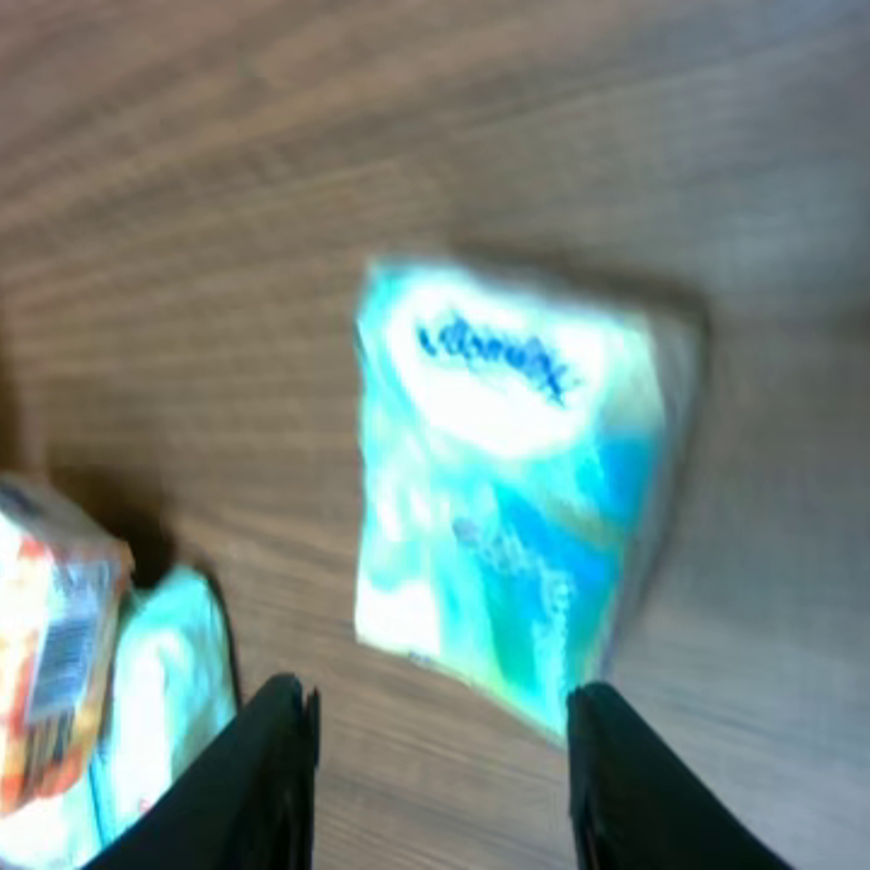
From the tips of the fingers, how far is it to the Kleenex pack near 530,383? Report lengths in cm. Around 5.0cm, I'd say.
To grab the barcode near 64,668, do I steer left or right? Confirmed: left.
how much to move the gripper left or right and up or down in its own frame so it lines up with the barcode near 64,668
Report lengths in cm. The sideways and vertical offset from the gripper's axis to the barcode near 64,668 is 10.0cm left and 6.3cm down.
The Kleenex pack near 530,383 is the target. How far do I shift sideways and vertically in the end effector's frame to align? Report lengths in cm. It's 1.0cm right and 2.9cm up in the gripper's frame.
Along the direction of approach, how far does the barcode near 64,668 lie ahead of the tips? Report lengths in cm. Still 8.0cm.
